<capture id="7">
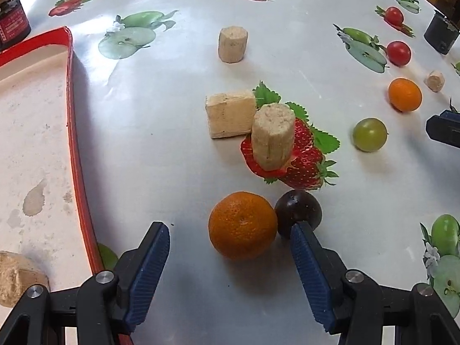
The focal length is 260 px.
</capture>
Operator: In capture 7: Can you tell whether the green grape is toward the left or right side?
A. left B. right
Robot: B
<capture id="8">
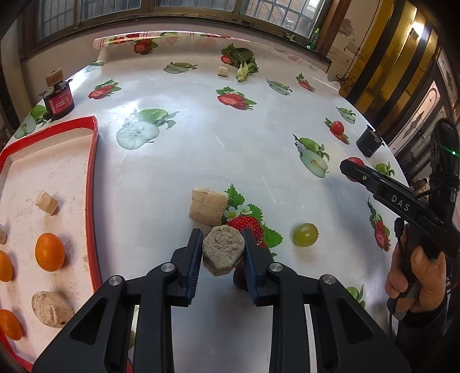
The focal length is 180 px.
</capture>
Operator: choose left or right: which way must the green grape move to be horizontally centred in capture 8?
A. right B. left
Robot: B
